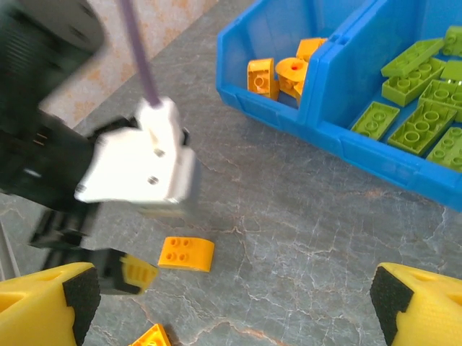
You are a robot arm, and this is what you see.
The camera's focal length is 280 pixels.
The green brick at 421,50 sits 14 inches from the gripper's fingertips.
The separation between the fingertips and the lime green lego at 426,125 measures 11 inches.
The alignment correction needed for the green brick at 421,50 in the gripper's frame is 9 inches right and 2 inches up.
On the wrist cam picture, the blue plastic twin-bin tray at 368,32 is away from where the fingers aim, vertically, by 3 inches up.
